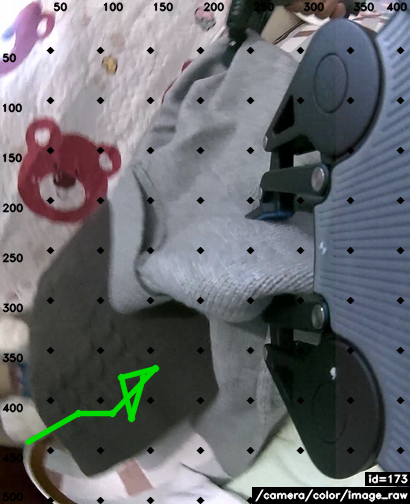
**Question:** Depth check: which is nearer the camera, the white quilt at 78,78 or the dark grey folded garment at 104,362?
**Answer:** The dark grey folded garment.

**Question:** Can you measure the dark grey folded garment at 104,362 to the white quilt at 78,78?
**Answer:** 51.7 cm.

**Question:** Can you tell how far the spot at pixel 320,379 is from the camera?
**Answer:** 5.5 cm.

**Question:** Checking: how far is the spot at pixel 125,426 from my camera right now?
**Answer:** 16.6 cm.

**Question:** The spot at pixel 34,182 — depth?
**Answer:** 40.2 cm.

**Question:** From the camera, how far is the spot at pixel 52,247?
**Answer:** 49.0 cm.

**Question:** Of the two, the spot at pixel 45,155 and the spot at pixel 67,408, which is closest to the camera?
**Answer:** The spot at pixel 67,408.

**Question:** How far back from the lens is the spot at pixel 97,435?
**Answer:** 16.3 cm.

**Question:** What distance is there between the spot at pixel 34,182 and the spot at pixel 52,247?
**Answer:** 16.5 cm.

